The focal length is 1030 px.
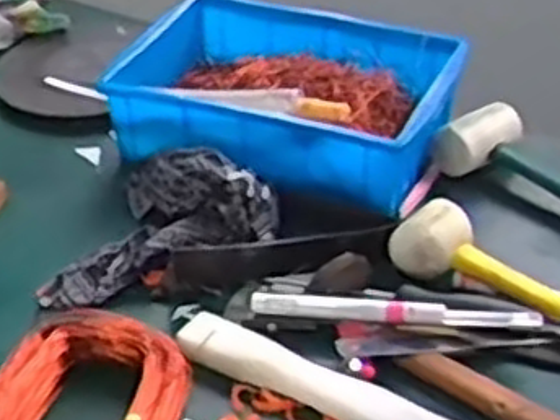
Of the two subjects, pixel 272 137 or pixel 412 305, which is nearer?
pixel 412 305

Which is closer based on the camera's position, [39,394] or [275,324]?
[39,394]

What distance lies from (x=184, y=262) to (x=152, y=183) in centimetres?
9.6

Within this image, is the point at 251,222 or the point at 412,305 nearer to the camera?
the point at 412,305

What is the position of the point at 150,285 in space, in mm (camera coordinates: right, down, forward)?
(-103, 61, 821)

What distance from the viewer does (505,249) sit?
90.5 centimetres

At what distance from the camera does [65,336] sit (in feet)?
2.367

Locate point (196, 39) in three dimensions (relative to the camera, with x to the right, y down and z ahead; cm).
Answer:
(-8.8, -17.9, 109.2)

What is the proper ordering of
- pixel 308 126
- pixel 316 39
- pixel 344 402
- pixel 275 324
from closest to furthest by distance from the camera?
pixel 344 402 → pixel 275 324 → pixel 308 126 → pixel 316 39

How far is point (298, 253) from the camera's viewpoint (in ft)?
2.691

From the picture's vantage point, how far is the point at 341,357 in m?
0.742

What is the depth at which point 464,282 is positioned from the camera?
2.665 ft

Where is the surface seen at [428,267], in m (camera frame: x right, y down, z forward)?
(0.117, 0.046, 0.812)

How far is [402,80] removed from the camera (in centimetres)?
100.1

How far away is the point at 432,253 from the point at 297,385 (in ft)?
0.557

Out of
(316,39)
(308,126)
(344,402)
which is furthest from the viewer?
(316,39)

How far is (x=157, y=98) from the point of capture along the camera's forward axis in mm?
921

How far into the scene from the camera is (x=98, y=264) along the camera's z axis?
0.830 metres

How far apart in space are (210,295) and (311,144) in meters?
0.166

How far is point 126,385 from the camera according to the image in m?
0.714

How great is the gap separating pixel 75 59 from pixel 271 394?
54.8 centimetres

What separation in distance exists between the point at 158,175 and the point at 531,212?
13.43 inches

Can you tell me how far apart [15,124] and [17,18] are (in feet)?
0.671
